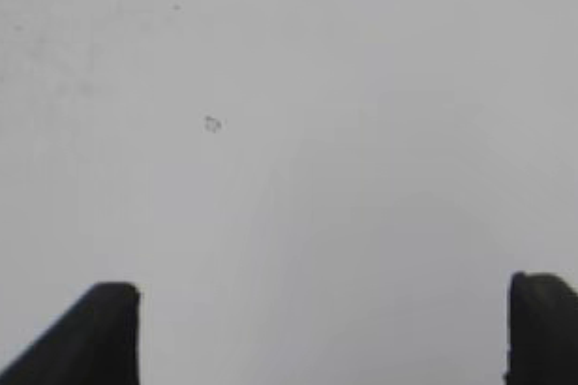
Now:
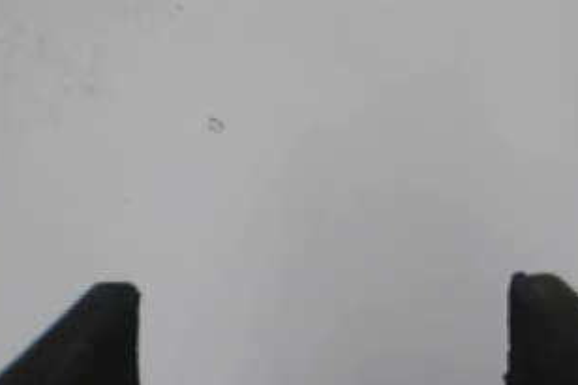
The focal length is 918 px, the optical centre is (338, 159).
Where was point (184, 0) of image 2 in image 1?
[182, 1]
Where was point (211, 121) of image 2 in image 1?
[207, 120]
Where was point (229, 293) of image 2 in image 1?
[228, 293]
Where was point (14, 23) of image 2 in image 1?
[11, 23]
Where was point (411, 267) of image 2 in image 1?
[409, 267]
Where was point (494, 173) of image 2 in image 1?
[491, 173]
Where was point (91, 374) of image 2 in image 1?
on the gripper
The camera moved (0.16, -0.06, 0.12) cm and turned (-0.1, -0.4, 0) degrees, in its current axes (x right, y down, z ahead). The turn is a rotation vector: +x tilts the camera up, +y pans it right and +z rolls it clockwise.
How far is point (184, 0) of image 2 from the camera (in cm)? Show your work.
Match in image 1: (182, 1)
Lens distortion: small
Corrected for the turn = (182, 1) rotated by (0.1, 0.4, 0) degrees = (189, 0)
Shift in x = 189 - 184 = 5 px, too small to triangulate
Estimated depth ≈ 45.1 cm
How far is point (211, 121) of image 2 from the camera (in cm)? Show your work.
Match in image 1: (207, 120)
Lens distortion: small
Corrected for the turn = (207, 120) rotated by (0.1, 0.4, 0) degrees = (214, 118)
Shift in x = 214 - 211 = 3 px, too small to triangulate
Estimated depth ≈ 40.8 cm
